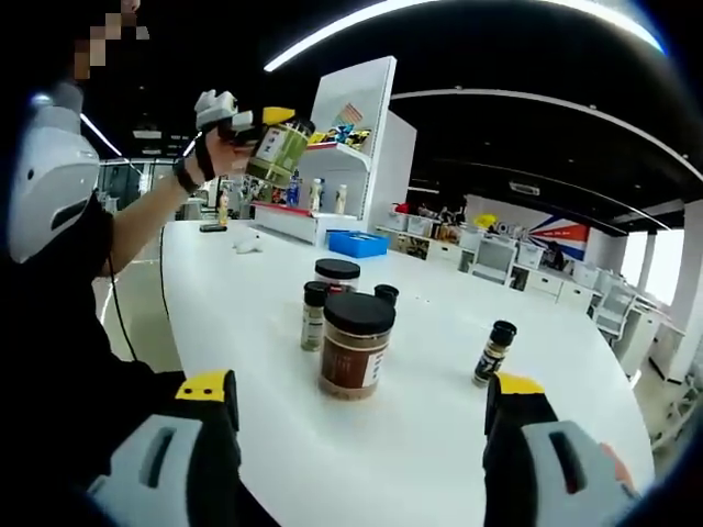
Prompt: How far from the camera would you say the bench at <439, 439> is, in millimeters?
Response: Approximately 207 millimeters.

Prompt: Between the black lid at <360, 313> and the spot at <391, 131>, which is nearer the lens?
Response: The black lid at <360, 313>.

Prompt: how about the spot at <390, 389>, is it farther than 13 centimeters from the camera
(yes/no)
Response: Yes.

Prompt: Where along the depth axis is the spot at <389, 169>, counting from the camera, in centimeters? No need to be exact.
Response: Approximately 322 centimeters.

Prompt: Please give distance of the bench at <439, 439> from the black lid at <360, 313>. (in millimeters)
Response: Approximately 187 millimeters.

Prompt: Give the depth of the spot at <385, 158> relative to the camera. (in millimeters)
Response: Approximately 3062 millimeters.

